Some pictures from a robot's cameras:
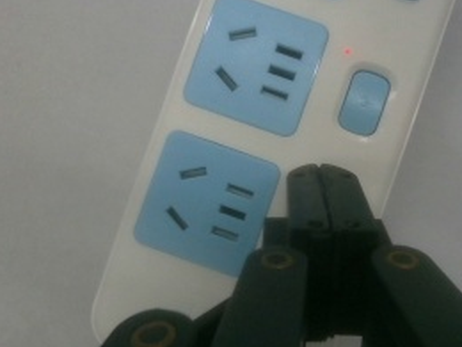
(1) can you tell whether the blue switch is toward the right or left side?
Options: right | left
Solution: right
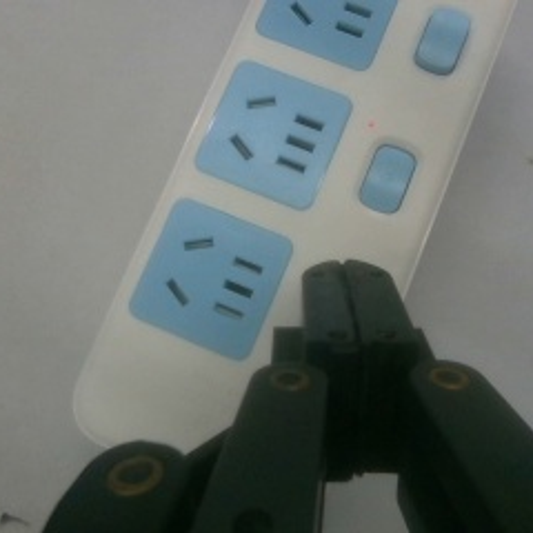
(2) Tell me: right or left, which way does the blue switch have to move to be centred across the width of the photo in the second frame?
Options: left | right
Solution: left
